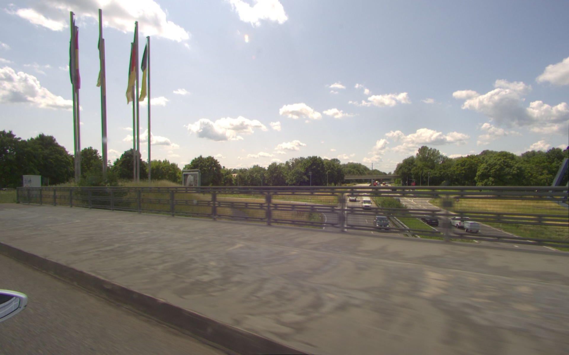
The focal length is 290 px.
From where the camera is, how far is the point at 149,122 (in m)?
38.5

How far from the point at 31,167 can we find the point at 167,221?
68.8 metres

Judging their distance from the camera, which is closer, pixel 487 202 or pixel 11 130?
pixel 487 202

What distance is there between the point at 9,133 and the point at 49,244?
75.0m

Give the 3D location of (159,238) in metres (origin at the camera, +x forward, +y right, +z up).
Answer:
(6.64, -2.86, -1.22)

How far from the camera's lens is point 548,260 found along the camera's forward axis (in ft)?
92.6

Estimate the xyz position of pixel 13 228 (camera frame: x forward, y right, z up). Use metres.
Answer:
(8.53, -7.94, -1.29)

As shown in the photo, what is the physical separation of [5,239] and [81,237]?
5.94 ft

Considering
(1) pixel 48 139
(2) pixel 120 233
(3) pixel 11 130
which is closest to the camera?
(2) pixel 120 233

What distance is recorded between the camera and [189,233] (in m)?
7.07

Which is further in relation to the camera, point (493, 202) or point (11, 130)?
point (11, 130)

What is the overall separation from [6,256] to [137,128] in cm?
3207

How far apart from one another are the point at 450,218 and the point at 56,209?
53.4 feet

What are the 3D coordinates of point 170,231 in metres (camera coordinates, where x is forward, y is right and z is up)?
(7.46, -2.94, -1.20)

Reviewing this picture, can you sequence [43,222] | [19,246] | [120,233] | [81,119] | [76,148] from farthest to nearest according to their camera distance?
[81,119] → [76,148] → [43,222] → [120,233] → [19,246]

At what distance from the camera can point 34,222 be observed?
9.72 metres

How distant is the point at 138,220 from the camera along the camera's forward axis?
31.3 ft

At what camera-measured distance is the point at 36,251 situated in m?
5.71

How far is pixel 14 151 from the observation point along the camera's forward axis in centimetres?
5972

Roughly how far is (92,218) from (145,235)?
186 inches

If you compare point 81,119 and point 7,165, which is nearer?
point 81,119

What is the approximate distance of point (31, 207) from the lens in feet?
49.7

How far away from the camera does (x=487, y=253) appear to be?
30149 millimetres
